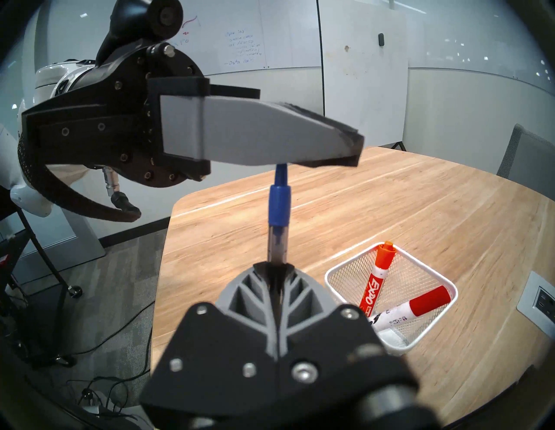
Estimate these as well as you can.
**Need depth of the spot at (406, 133) from the camera. In cm, please.**
255 centimetres

**I want to know how far the spot at (278, 46) is from the camera. In cm, please.**
171 centimetres

**Say whether the spot at (333, 102) sits closer to the lens than the spot at (405, 199) does. True or false?**
False

